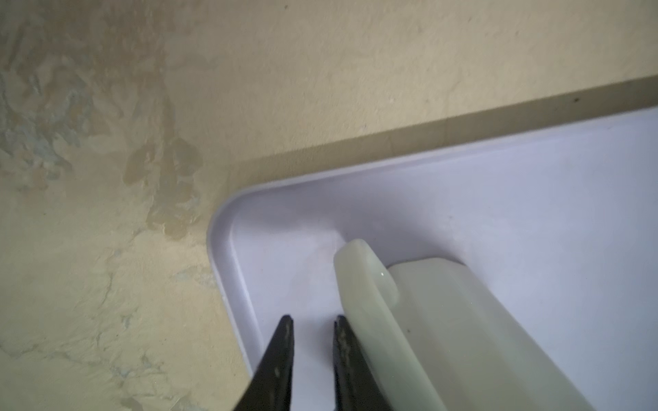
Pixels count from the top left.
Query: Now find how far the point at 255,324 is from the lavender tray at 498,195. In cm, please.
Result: 16.0
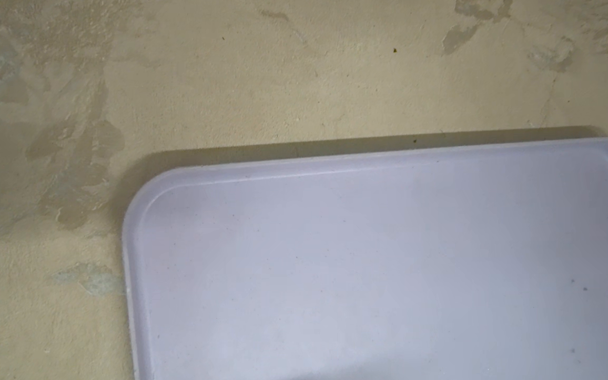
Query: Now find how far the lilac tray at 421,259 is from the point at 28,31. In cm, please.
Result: 26.1
